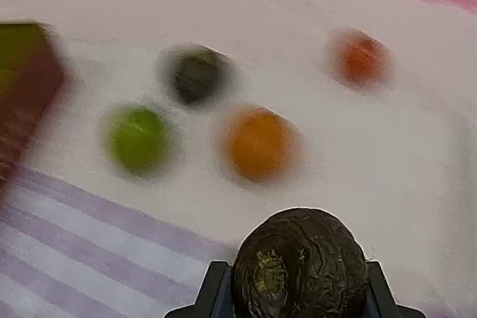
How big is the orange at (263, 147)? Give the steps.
Physical span ≈ 3.7 cm
Edge pixels: (228, 130), (292, 162)
Span in pixels = √((292 − 228)² + (162 − 130)²) = 72 px
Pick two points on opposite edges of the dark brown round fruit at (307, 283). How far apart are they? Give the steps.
Physical span ≈ 3.6 cm
Edge pixels: (232, 283), (367, 283)
Span in pixels = 367 − 232 = 135 px
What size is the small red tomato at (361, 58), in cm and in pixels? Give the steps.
Physical span ≈ 3.4 cm
Edge pixels: (361, 32), (361, 86)
Span in pixels = 86 − 32 = 54 px
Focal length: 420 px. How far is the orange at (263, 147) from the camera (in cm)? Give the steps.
Depth = focal length × physical span / span in pixels = 420 × 3.7 / 72 = 21.6 cm
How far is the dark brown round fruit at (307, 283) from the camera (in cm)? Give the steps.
Depth = focal length × physical span / span in pixels = 420 × 3.6 / 135 = 11.2 cm
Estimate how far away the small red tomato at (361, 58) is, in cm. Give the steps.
Depth = focal length × physical span / span in pixels = 420 × 3.4 / 54 = 26.4 cm
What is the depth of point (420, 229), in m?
0.21
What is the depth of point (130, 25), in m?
0.31
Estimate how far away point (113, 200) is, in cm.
21.6
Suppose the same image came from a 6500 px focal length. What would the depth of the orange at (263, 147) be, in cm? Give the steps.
Depth = focal length × physical span / span in pixels = 6500 × 3.7 / 72 = 334.0 cm
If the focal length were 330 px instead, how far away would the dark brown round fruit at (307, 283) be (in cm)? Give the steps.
Depth = focal length × physical span / span in pixels = 330 × 3.6 / 135 = 8.8 cm
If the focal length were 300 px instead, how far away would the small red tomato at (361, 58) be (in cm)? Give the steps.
Depth = focal length × physical span / span in pixels = 300 × 3.4 / 54 = 18.9 cm
